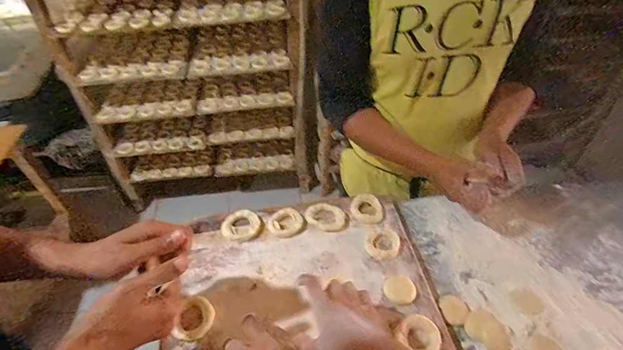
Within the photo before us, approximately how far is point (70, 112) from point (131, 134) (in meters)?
0.26

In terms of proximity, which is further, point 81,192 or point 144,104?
point 81,192

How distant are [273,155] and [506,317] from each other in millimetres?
1440

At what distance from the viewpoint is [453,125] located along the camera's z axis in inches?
28.19

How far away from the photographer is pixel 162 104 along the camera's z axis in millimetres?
1511

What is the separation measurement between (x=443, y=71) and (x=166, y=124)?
141.7 cm

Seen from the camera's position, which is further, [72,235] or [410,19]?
[72,235]

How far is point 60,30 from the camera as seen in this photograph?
1257mm

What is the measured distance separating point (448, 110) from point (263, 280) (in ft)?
1.59

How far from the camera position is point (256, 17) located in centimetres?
125.6

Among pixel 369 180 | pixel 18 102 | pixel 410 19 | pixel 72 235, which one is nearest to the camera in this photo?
pixel 410 19

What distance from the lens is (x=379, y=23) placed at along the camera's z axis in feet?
2.06

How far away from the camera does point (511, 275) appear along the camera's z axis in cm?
61.3

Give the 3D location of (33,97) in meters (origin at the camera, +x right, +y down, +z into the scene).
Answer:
(-1.178, -0.327, 1.492)

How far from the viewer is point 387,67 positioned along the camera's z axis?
2.203ft

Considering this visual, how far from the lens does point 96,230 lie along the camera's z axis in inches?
69.12

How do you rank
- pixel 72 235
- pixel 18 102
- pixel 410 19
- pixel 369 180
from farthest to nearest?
pixel 72 235
pixel 18 102
pixel 369 180
pixel 410 19

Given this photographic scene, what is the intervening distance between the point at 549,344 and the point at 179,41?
1.67 m

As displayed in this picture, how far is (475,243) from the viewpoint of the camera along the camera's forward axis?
2.167 feet

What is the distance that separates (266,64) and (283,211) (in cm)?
89.1

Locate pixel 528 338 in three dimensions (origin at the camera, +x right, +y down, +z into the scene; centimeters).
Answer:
(32.3, 24.3, 52.4)

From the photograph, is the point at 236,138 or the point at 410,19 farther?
the point at 236,138

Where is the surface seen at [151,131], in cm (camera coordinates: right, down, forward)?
(-77.2, -21.0, 170.1)
